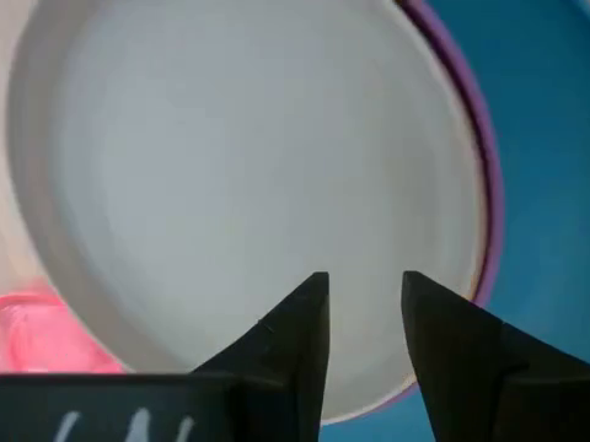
Query: Checking: how far is the point at 305,131 from my camera right now?
Result: 161 mm.
Query: Distance of the whitish plate at 242,203 relative to the point at 403,286?
Result: 102 mm.
Query: From where the camera stands, is the point at 403,286 or the point at 314,233 closer?
Result: The point at 403,286.
Query: Give the depth of the whitish plate at 242,203 relative to the camera.
Result: 183 mm.
Query: whats closer to the camera the point at 520,163 or the point at 137,217
Result: The point at 520,163.
Query: Tell me how far into the scene the point at 557,360 sits, measured from the camera.
Result: 57 mm.
Query: need distance the point at 348,70 to the point at 137,217
Result: 126 mm.
Query: Depth of the point at 348,70 from the viewer?
Result: 146 mm.
